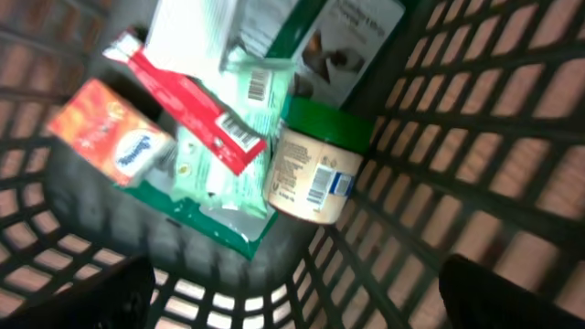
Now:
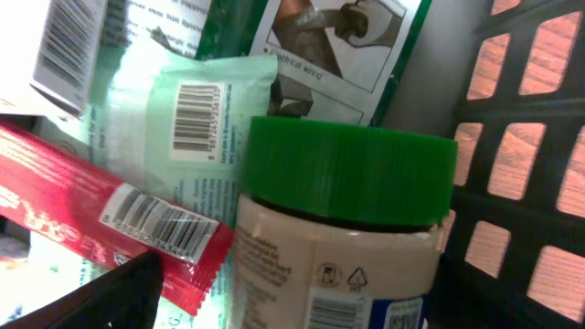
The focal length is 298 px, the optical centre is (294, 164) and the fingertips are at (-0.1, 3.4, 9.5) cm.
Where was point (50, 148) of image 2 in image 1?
[201, 90]
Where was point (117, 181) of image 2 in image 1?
[223, 109]
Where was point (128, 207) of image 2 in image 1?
[225, 122]
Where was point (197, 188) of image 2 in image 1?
[256, 117]
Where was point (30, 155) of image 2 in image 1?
[194, 91]
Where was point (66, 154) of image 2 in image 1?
[206, 94]
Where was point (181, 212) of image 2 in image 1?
[246, 128]
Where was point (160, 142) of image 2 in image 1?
[242, 94]
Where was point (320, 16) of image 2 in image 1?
[325, 53]
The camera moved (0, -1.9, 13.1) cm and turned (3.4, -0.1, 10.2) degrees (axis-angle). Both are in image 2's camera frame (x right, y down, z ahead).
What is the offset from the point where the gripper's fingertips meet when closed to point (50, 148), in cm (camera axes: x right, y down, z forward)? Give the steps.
Same point in image 1: (201, 90)
Lens distortion: small
Corrected for the turn = (201, 90) rotated by (-3.4, 0.1, -10.2) degrees = (193, 126)
Disparity in x = 193 − 50 = 143 px
Pixels from centre = 193 − 294 = -101 px
Depth = (focal length × move right − pixels from centre × move ahead) / disparity = (298 × 0 − (-101) × 13.1) / 143 = (0 − (-1323.1)) / 143 = 1323.1 / 143 = 9.3 cm
Right of the camera = (x − centre x) × depth / focal length = (50 − 294) × 9.3 / 298 = -7.6 cm
Down from the camera = (y − centre y) × depth / focal length = (148 − 164) × 9.3 / 298 = -0.5 cm
Offset = (right, down, depth) − fingertips = (-7.6, -0.5, 9.3) − (-0.1, 3.4, 9.5) = (-7.5, -3.9, -0.2) cm
If I closed now, would that point be between the fingertips? no
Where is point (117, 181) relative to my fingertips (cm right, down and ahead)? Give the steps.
Same point in image 1: (223, 109)
Lens distortion: small
Corrected for the turn = (223, 109) rotated by (-3.4, 0.1, -10.2) degrees = (217, 140)
Disparity in x = 217 − 117 = 100 px
Pixels from centre = 217 − 294 = -77 px
Depth = (focal length × move right − pixels from centre × move ahead) / disparity = (298 × 0 − (-77) × 13.1) / 100 = (0 − (-1008.7)) / 100 = 1008.7 / 100 = 10.1 cm
Right of the camera = (x − centre x) × depth / focal length = (117 − 294) × 10.1 / 298 = -6.0 cm
Down from the camera = (y − centre y) × depth / focal length = (181 − 164) × 10.1 / 298 = 0.6 cm
Offset = (right, down, depth) − fingertips = (-6.0, 0.6, 10.1) − (-0.1, 3.4, 9.5) = (-5.9, -2.8, 0.6) cm
If I closed now, would that point be between the fingertips? no
